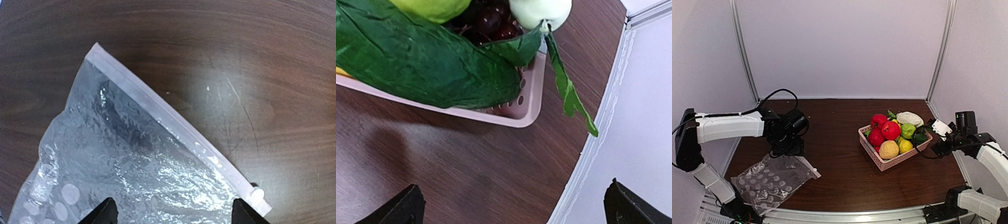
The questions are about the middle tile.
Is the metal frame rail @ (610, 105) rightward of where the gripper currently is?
Yes
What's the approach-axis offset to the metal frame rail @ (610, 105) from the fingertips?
0.256 meters
